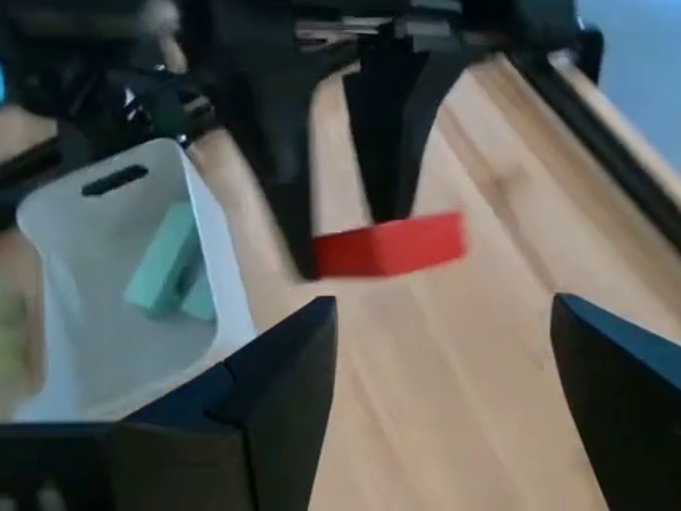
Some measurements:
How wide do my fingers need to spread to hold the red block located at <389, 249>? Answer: 1.4 cm
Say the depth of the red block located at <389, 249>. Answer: 14.0 cm
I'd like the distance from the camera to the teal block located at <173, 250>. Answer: 42.6 cm
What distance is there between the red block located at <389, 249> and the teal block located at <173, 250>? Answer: 34.2 cm
